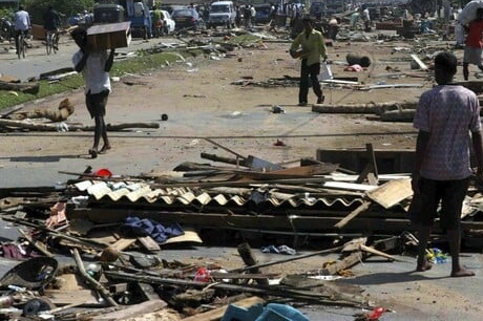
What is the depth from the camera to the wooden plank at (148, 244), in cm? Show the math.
Edges: (140, 236), (157, 252)
Real size parallel to the image plane ≈ 19.0 cm
Size in the image = √((157 - 140)² + (252 - 236)²) = 23 px
Focal length ≈ 1110 px
Depth = focal length × real size / size in the image = 1110 × 19.0 / 23 = 917.0 cm
